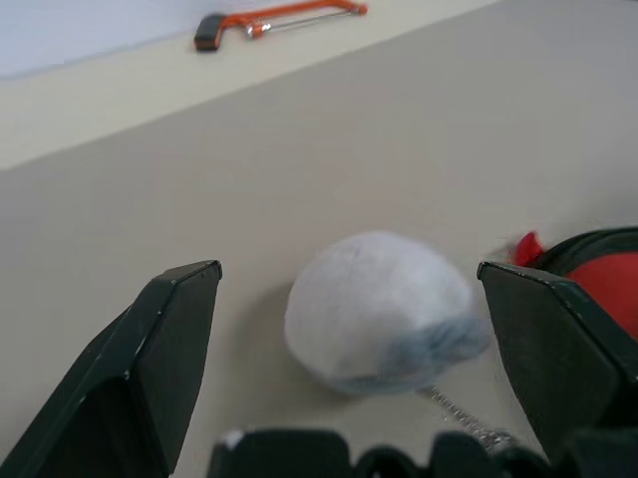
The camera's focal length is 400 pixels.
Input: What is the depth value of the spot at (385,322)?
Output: 0.123m
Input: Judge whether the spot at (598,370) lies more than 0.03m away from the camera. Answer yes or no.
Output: yes
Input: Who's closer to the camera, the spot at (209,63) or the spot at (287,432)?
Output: the spot at (287,432)
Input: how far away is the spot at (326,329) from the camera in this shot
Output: 0.131m
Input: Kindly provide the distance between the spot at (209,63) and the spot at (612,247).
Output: 0.423m
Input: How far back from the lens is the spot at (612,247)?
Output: 0.206m
